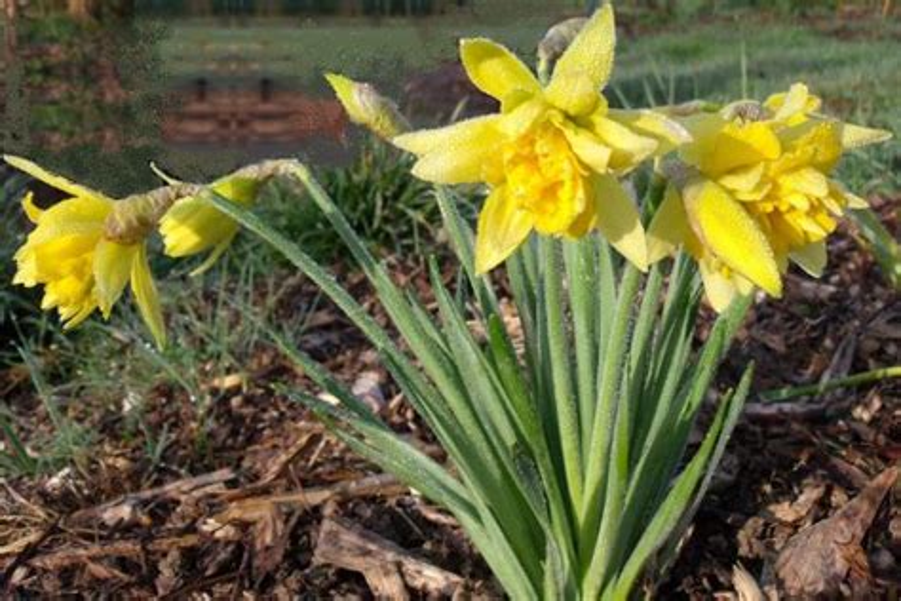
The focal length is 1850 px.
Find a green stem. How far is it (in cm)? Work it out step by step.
Pixel: (607, 411)
Opposite edges: (584, 556), (630, 263)
Size in pixels = sqrt((630 - 584)**2 + (556 - 263)**2) = 297 px
Actual size ~ 9.3 cm
Distance from the camera = focal length * actual size / size in pixels = 1850 * 9.3 / 297 = 57.9 cm
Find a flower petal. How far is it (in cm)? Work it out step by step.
Pixel: (732, 234)
Opposite edges: (689, 185), (780, 293)
Size in pixels = sqrt((780 - 689)**2 + (293 - 185)**2) = 141 px
Actual size ~ 3.9 cm
Distance from the camera = focal length * actual size / size in pixels = 1850 * 3.9 / 141 = 51.2 cm
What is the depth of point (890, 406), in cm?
78.5
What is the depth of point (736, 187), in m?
0.52
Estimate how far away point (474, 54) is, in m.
0.51
